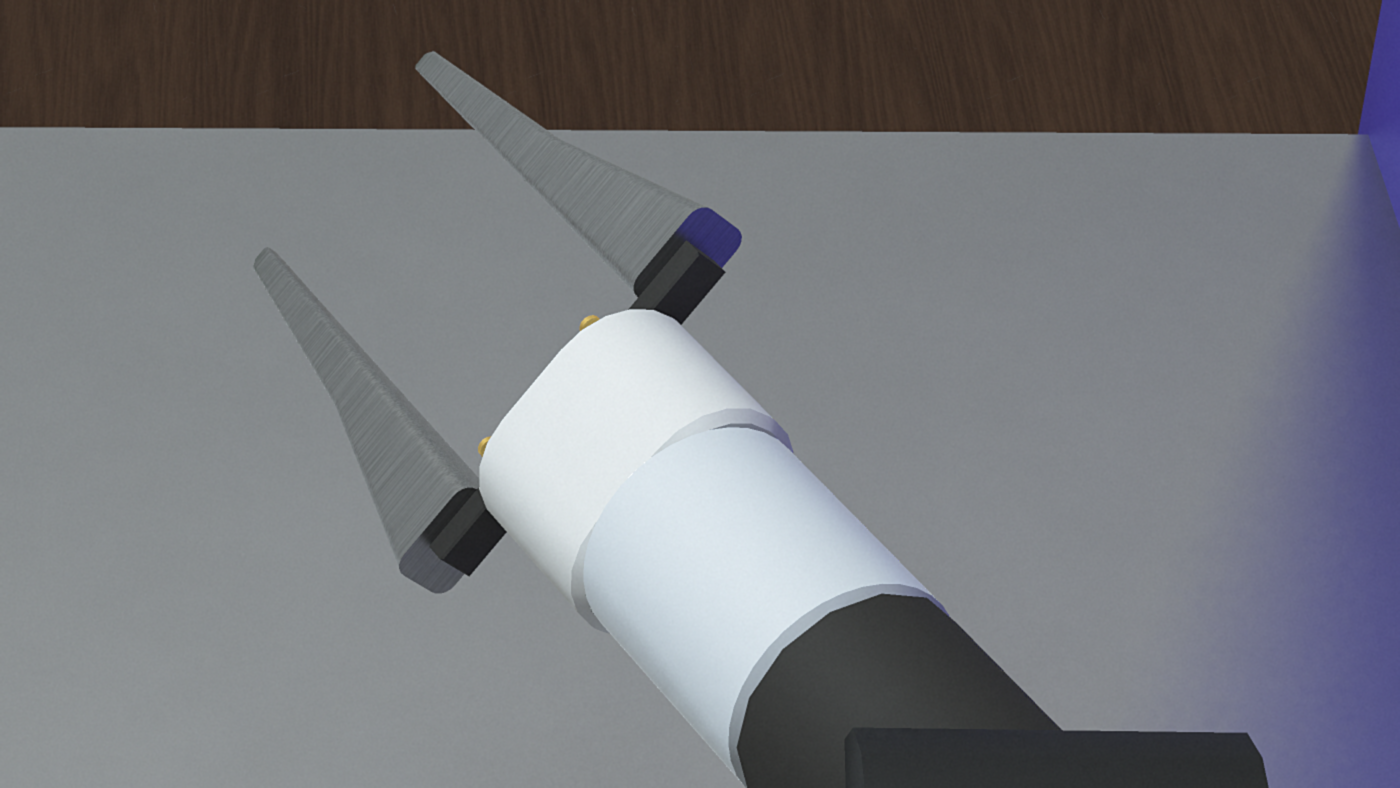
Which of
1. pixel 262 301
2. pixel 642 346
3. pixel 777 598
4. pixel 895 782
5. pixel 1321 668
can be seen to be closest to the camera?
pixel 895 782

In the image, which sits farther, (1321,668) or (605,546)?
(1321,668)

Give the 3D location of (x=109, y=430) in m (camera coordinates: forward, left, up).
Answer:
(1.345, 0.181, -0.011)

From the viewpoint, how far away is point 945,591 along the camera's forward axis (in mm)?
1308

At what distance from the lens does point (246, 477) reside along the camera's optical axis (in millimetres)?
1331

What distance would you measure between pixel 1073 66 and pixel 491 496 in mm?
2195

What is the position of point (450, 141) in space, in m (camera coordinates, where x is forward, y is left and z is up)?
(1.477, 0.084, 0.085)

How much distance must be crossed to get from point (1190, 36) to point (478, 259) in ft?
5.812

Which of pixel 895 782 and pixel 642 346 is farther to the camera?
pixel 642 346

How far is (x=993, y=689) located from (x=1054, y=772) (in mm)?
38

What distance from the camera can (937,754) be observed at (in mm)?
804

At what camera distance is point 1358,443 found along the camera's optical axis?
1.375 m

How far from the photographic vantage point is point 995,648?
4.228ft

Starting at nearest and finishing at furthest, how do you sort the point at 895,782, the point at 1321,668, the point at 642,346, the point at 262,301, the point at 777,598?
the point at 895,782 → the point at 777,598 → the point at 642,346 → the point at 1321,668 → the point at 262,301

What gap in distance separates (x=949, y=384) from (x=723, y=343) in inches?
2.89

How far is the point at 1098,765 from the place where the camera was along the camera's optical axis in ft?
2.637

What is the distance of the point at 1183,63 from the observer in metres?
3.104

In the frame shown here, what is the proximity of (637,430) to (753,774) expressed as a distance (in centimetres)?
8.7

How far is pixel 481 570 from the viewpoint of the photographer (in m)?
1.303

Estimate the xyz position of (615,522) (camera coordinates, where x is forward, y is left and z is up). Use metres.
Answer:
(0.892, 0.017, -0.026)

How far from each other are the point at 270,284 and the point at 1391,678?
1.370ft

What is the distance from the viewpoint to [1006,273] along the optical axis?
1.436m
